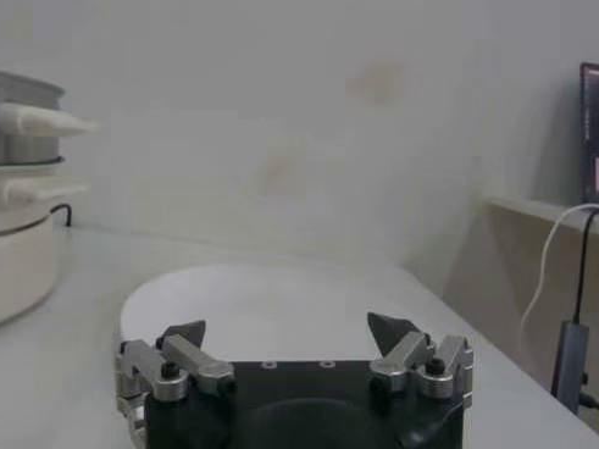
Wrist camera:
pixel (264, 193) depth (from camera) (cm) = 72
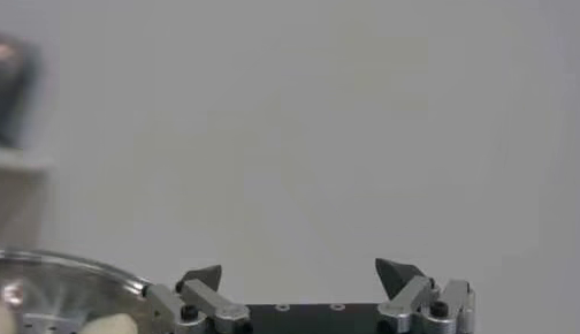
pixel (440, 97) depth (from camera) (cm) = 55
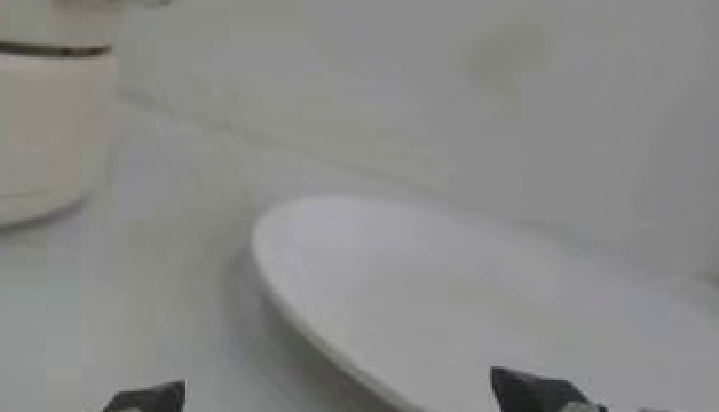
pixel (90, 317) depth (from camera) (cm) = 30
